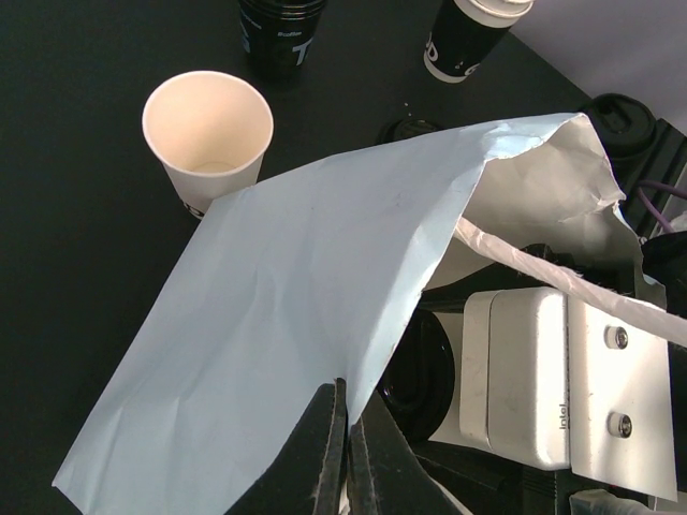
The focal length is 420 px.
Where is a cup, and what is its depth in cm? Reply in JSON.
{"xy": [277, 27], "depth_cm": 37.8}
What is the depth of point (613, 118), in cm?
45.3
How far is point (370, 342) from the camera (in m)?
0.09
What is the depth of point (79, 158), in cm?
37.6
